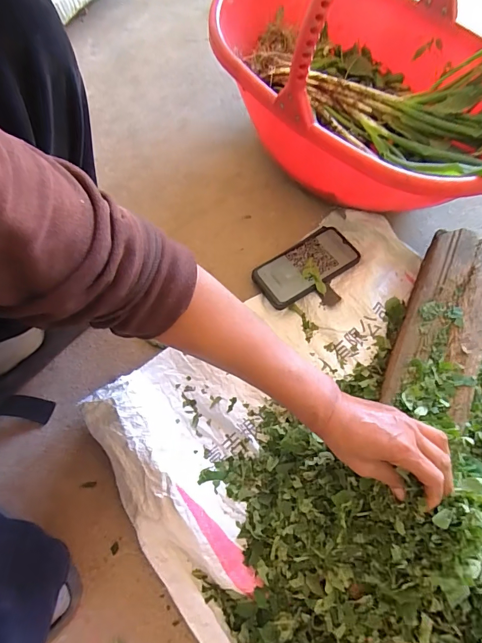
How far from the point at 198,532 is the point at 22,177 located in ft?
1.340

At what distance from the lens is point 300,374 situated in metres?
0.371

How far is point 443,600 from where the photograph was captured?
404 millimetres

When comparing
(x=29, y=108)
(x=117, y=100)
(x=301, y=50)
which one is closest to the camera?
(x=29, y=108)

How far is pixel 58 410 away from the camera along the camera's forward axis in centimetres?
54.2

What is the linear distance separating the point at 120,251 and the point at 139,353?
33.5 centimetres

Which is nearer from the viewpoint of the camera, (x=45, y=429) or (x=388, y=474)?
(x=388, y=474)

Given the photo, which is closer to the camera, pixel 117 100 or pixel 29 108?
pixel 29 108

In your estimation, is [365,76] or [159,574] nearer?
[159,574]

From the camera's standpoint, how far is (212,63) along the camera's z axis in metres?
0.739

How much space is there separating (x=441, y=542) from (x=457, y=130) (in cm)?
54.5

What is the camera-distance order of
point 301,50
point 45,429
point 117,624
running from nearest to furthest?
point 301,50 → point 117,624 → point 45,429

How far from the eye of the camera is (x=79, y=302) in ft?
0.816

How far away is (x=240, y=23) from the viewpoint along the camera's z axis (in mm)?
644

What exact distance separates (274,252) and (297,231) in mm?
51

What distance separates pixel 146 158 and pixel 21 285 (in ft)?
1.771

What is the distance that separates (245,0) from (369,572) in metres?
0.800

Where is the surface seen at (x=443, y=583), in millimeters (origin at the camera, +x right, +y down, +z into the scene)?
(194, 250, 371)

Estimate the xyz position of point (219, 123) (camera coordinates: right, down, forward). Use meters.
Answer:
(-0.041, -0.369, 0.725)

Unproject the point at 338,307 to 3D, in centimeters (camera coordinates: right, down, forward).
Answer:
(14.5, -2.1, 58.1)

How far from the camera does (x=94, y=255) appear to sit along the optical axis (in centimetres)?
24.3

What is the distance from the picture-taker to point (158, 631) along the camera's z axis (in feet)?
1.485

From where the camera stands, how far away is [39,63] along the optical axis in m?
0.253
